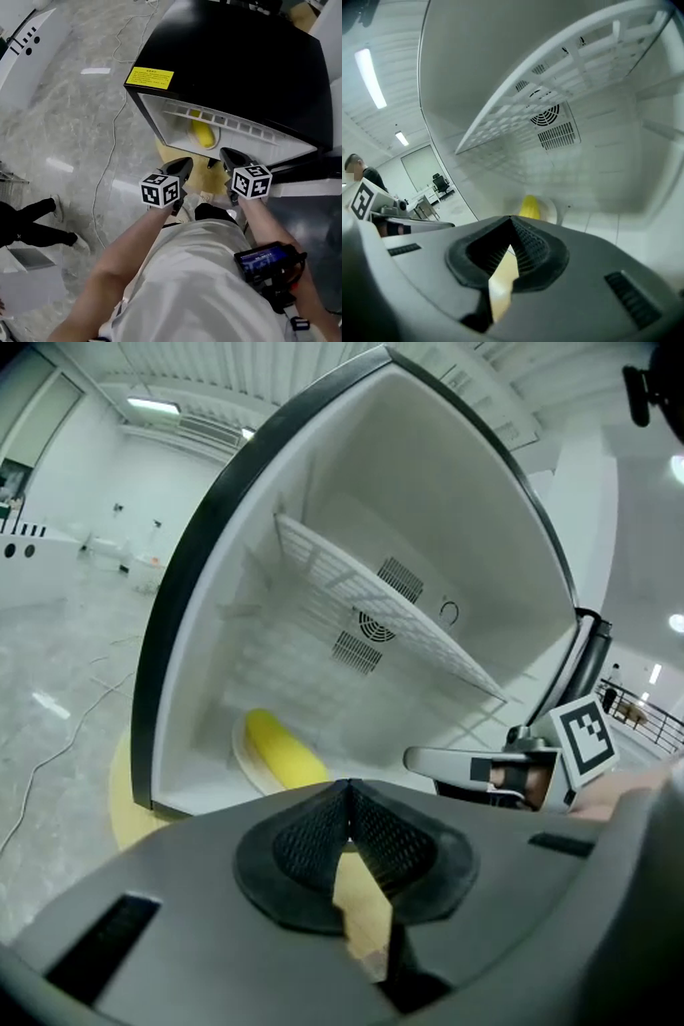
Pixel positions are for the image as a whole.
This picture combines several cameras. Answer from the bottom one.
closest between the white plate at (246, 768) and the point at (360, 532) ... white plate at (246, 768)
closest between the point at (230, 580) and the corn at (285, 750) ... point at (230, 580)
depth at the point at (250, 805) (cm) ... 7.4
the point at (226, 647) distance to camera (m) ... 0.193
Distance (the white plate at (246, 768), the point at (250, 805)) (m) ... 0.182
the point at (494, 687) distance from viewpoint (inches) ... 9.0
